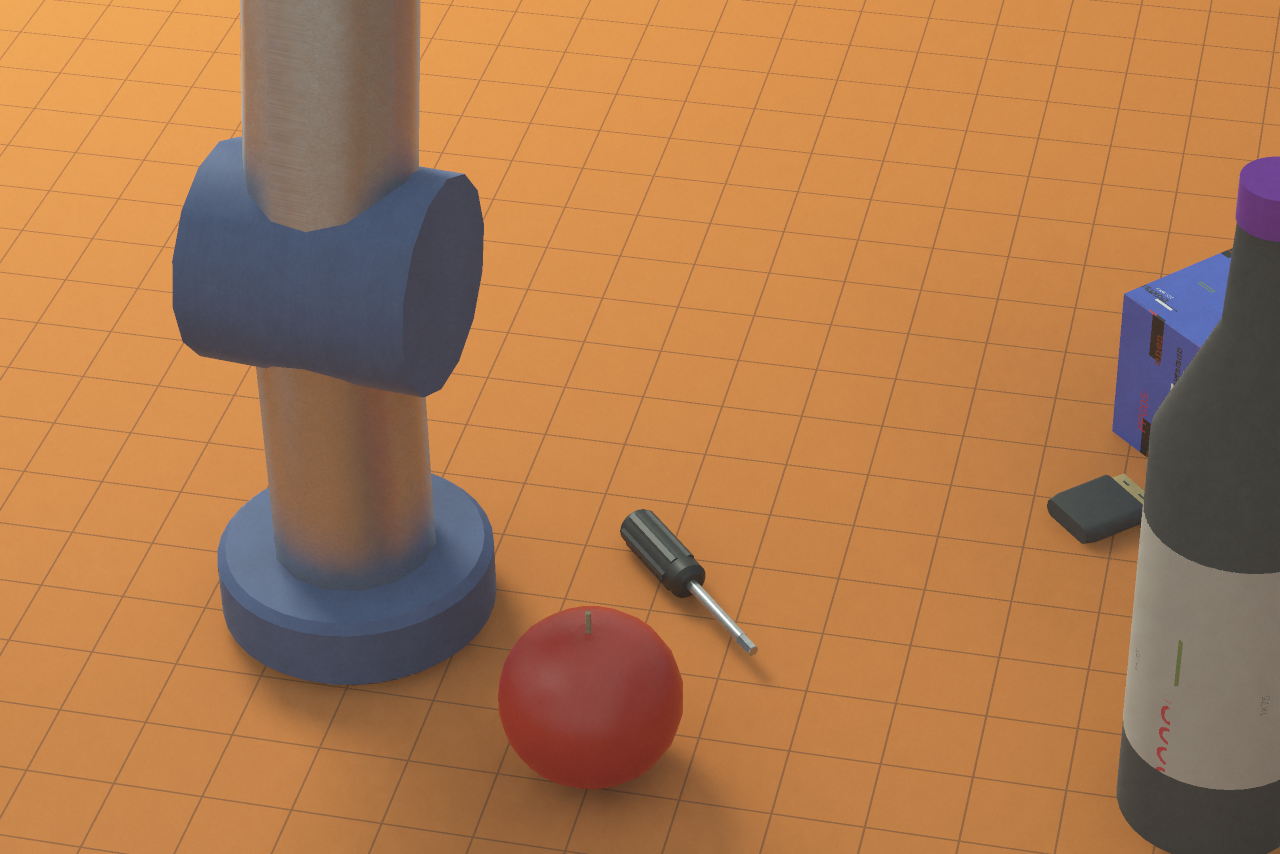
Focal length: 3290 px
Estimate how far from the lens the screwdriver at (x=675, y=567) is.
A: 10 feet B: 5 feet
B
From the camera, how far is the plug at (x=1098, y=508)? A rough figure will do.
5 feet
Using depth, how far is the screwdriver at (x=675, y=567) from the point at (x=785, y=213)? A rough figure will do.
1 foot
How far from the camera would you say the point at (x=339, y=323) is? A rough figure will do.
4 feet
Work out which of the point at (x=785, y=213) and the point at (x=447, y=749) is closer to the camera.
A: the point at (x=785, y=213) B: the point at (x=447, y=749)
B
